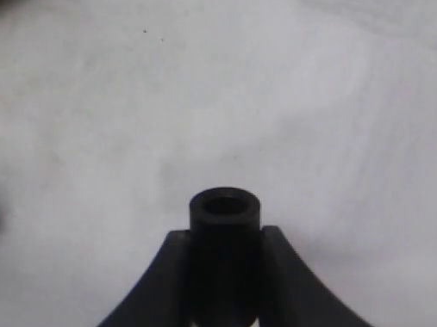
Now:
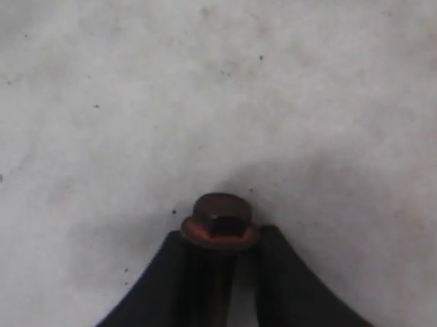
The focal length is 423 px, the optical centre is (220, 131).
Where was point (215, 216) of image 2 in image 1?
moved
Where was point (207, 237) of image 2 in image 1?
moved
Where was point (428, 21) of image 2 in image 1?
out of view
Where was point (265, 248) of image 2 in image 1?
on the gripper
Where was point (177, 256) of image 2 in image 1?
on the gripper
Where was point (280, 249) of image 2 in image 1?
on the gripper
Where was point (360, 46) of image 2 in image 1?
out of view
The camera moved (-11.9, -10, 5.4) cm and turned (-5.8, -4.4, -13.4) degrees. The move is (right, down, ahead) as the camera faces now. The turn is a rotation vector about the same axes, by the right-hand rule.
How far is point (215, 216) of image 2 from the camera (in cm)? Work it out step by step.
Same point in image 1: it moved, so can't triangulate
Depth by eye ≈ 10.0 cm
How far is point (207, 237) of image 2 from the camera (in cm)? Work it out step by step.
Same point in image 1: it moved, so can't triangulate
Depth by eye ≈ 10.1 cm
